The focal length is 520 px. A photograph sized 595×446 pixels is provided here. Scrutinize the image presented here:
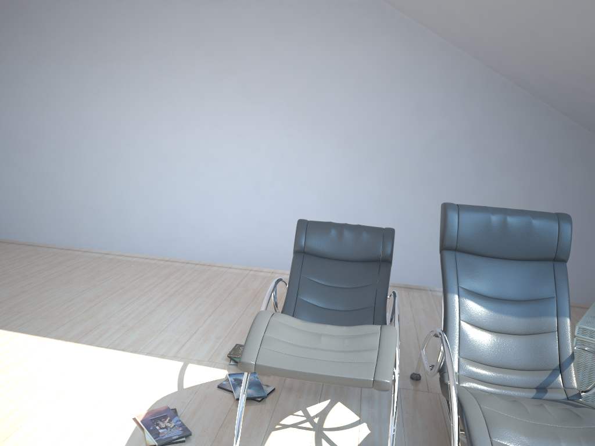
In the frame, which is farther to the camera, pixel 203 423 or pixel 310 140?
pixel 310 140

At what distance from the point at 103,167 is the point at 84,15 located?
65.0 inches

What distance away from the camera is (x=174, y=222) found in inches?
232

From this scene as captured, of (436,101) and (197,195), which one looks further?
(197,195)

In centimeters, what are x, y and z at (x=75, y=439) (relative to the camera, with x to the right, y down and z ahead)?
(-113, 110, 262)

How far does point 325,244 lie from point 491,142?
2.48m

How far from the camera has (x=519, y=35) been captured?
3698mm

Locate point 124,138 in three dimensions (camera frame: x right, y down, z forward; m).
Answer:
(-1.94, -0.95, 5.80)

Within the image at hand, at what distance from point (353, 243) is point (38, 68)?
433cm

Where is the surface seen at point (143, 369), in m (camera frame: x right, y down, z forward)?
(-1.01, 0.96, 3.39)

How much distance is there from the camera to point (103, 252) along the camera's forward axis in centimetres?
608

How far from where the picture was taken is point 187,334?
3.98 meters

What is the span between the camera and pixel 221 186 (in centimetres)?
573

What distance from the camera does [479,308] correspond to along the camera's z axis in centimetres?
290

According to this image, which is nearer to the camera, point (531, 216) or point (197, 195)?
point (531, 216)

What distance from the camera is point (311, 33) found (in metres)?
5.30

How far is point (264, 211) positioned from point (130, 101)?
192 cm

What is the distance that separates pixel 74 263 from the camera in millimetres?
5592

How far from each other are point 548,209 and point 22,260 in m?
5.57

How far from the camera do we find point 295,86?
542 centimetres

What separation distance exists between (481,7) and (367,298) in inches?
86.4

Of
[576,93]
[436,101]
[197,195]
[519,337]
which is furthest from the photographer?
[197,195]

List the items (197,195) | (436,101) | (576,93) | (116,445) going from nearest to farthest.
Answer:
(116,445), (576,93), (436,101), (197,195)
